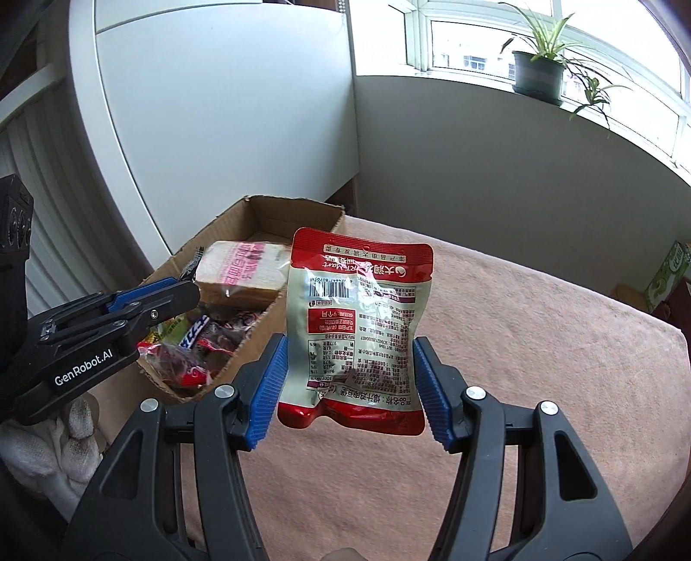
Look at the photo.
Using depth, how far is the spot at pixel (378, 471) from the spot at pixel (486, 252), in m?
~0.755 m.

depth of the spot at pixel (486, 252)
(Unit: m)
~0.752 m.

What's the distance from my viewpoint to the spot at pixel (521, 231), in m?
~0.642 m.

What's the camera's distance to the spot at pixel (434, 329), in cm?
~24.5 cm.

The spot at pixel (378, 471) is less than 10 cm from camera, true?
No.

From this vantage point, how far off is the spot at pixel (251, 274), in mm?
~246 mm.

